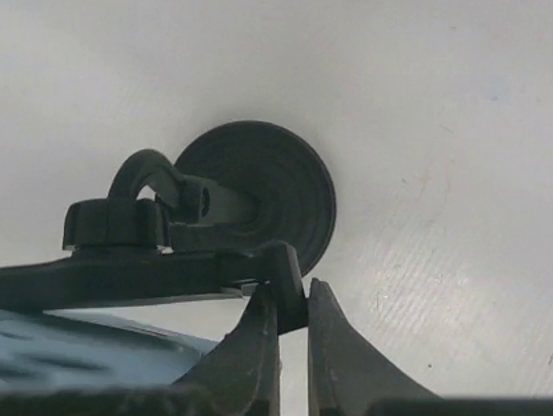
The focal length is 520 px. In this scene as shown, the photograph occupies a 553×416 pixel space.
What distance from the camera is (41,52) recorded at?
1.191 ft

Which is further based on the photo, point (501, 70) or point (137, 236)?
point (501, 70)

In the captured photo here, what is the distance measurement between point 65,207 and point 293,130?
0.531 ft

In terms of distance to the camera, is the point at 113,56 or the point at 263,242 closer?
the point at 263,242

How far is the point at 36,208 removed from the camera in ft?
1.175

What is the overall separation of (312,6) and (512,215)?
0.189 m

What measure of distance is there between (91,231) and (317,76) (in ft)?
0.753

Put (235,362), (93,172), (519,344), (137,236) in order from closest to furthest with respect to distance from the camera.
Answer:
1. (235,362)
2. (137,236)
3. (519,344)
4. (93,172)

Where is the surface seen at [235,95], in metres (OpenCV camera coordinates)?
(-0.027, -0.074, 0.349)

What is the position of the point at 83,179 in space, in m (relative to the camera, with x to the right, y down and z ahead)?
(-0.130, -0.019, 0.356)

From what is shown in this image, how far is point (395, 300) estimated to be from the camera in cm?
33.2

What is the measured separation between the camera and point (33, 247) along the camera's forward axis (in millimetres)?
357

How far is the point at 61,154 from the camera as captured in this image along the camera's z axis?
35.8 cm

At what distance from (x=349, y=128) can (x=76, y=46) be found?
19.3 centimetres

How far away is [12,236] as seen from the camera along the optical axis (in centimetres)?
35.9

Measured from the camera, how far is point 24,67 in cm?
36.4

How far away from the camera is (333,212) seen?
1.079ft

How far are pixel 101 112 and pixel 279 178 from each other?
0.129m

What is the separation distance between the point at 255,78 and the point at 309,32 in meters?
0.047

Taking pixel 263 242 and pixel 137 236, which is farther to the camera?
pixel 263 242

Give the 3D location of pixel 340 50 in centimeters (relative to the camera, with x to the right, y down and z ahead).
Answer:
(4.2, -10.3, 34.4)

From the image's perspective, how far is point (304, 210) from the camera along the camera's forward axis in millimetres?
330

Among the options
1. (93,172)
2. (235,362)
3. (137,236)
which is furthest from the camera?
(93,172)
